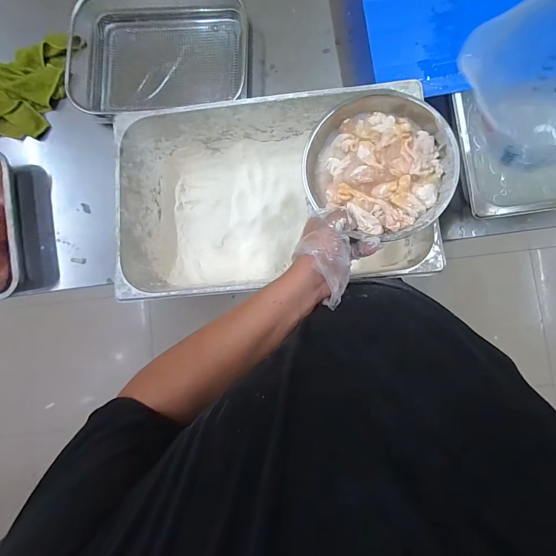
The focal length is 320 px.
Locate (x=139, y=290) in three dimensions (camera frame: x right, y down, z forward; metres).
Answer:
(-0.219, 0.015, 0.546)

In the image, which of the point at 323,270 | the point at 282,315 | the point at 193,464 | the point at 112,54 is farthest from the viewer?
the point at 112,54

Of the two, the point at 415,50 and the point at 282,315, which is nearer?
the point at 282,315

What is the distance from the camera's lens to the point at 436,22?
48.6cm

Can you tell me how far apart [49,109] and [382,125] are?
747 millimetres

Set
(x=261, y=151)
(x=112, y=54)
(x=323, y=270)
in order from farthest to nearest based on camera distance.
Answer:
(x=112, y=54)
(x=261, y=151)
(x=323, y=270)

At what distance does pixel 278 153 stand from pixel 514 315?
4.643 feet

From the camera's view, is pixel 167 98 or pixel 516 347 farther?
pixel 516 347

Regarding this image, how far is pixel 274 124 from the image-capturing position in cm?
57.4

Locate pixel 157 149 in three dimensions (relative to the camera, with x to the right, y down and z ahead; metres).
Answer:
(-0.232, -0.259, 0.628)

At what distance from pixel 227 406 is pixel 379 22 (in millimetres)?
644

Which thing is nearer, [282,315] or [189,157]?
[282,315]

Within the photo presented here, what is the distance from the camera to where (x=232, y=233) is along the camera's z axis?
0.65 m

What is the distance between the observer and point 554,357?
130.7 centimetres

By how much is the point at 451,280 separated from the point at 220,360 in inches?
58.05

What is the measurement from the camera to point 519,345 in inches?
54.95

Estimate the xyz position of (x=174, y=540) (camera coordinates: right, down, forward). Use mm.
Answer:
(-50, 131, 183)

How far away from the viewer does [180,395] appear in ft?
1.12

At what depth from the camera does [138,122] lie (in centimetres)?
54.6

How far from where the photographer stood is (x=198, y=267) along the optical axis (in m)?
0.67

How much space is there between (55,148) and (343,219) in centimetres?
72.0

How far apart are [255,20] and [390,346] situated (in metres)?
0.75

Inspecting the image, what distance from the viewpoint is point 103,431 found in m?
0.32
